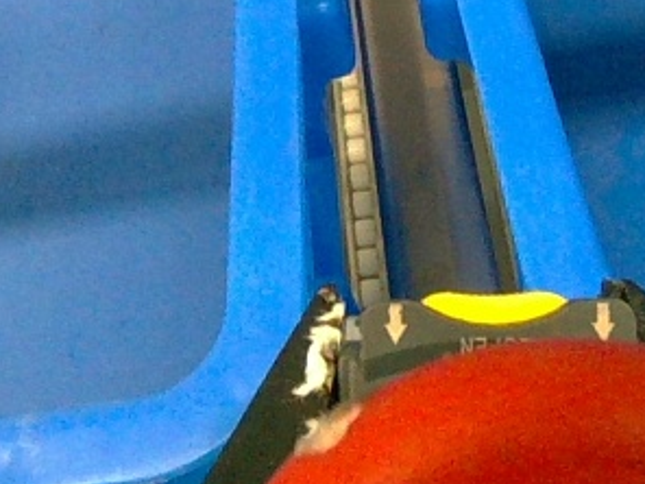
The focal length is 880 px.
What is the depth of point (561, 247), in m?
0.157
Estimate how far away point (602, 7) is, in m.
0.391
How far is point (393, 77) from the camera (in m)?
0.368
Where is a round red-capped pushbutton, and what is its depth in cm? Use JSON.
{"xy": [569, 480], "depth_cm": 6.1}
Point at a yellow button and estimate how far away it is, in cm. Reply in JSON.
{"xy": [526, 306], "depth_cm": 8.8}
